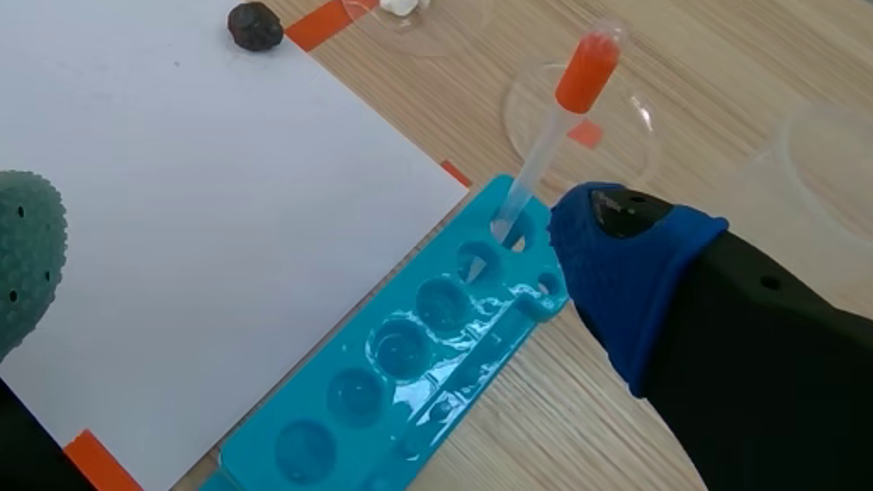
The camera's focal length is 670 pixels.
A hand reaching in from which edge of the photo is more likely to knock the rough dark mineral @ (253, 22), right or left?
Left
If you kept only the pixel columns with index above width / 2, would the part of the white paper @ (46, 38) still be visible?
No
